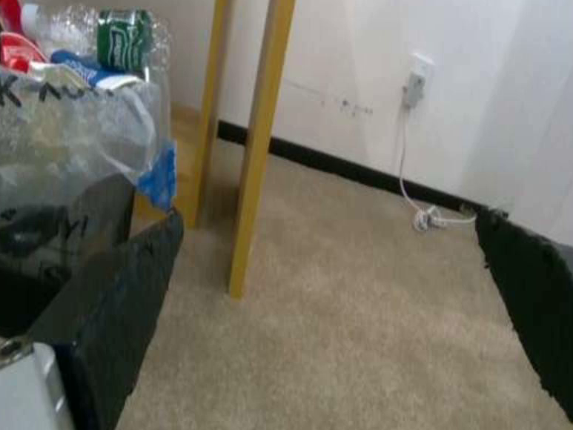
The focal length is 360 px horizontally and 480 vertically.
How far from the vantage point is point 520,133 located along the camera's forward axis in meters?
1.251

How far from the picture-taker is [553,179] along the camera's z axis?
33.88 inches

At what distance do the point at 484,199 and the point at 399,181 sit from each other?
1.212 feet

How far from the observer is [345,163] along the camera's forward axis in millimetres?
1208

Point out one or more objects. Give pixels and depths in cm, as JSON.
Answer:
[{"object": "bin", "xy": [35, 182], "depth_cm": 33.9}]

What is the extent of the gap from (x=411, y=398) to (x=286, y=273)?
279 mm

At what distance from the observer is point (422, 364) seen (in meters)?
0.619

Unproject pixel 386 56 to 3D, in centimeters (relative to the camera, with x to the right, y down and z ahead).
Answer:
(31.9, -37.7, 112.4)

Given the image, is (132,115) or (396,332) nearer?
(132,115)

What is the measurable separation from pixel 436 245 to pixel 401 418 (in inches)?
23.34

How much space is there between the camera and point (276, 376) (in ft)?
1.693

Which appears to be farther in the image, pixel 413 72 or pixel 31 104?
pixel 413 72

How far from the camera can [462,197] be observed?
130.9cm

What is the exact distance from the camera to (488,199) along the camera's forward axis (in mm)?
1333

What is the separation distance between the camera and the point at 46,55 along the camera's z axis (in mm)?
401

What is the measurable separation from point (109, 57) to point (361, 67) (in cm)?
86.6

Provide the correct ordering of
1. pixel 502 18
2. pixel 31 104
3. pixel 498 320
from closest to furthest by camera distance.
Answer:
pixel 31 104, pixel 498 320, pixel 502 18

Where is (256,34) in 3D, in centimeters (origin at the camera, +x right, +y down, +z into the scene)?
(-9.0, -41.0, 109.2)
